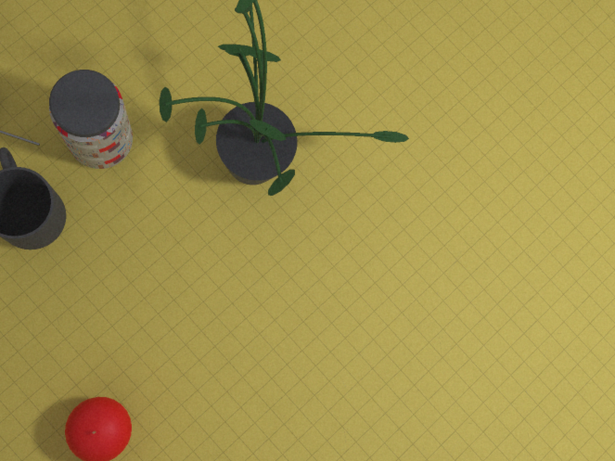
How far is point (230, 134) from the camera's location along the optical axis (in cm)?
96.2

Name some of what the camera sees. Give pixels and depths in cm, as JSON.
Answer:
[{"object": "mug", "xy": [20, 206], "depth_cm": 99.9}, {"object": "jar", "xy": [91, 118], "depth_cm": 88.2}]

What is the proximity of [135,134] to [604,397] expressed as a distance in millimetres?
704

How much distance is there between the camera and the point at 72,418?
2.999 feet

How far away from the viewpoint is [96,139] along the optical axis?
0.898 m

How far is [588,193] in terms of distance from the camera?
110.5 cm

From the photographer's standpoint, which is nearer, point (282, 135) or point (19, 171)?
point (282, 135)

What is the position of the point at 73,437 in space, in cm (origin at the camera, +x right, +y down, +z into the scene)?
(-26.5, 23.4, 90.6)

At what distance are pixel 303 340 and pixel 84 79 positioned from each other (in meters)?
0.414

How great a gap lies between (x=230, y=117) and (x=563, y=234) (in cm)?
47.9

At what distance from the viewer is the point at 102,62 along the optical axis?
1.048 m

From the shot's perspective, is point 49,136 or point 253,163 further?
point 49,136

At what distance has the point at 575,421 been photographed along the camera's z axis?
41.26 inches

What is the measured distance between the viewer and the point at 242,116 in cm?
96.8

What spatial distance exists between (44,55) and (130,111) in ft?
0.440

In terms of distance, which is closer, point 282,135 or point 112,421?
point 282,135

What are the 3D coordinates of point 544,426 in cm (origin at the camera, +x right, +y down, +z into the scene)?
(30.7, 25.4, 104.1)

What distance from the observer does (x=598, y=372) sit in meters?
1.063
